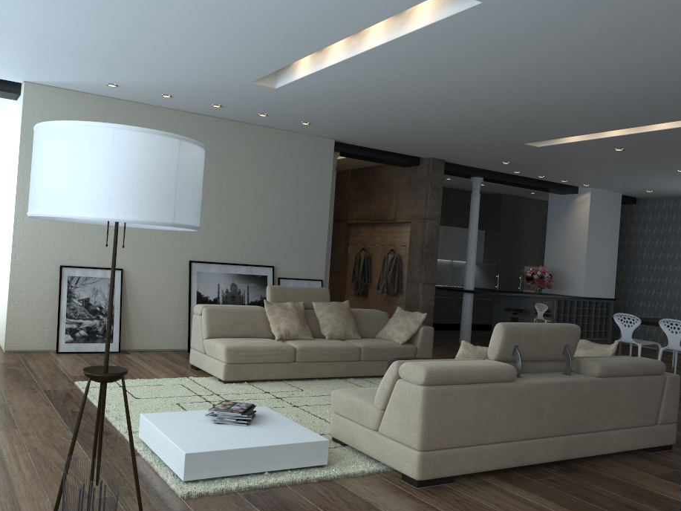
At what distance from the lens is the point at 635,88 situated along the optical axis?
588 centimetres

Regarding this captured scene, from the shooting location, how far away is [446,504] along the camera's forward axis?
11.7ft

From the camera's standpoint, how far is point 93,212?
248cm

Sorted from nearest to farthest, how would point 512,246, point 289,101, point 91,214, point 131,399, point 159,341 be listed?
1. point 91,214
2. point 131,399
3. point 289,101
4. point 159,341
5. point 512,246

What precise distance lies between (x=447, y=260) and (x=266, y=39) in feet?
32.5

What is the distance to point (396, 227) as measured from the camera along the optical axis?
11177mm

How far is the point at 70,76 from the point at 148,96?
0.93 m

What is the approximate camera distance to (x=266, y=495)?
3.50 meters

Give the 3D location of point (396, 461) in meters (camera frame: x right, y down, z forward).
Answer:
(0.33, 1.23, 3.92)

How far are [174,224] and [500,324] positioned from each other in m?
2.49

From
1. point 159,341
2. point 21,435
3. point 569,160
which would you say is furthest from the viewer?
point 569,160

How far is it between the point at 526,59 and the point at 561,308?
7.78m

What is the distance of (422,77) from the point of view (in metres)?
6.02

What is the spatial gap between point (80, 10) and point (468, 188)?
10.0 meters

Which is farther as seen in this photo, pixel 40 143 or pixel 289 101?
pixel 289 101

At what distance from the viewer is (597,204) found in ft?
41.0

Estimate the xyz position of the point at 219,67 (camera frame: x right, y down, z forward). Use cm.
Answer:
(-114, -176, 620)

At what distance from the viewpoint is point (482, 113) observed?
7.20m

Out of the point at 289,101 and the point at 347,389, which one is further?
the point at 289,101

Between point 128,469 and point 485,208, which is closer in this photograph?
point 128,469

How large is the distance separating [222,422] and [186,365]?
10.5 ft

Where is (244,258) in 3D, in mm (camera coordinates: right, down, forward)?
(-1269, 45, 8720)

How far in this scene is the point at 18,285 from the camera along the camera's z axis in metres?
7.31
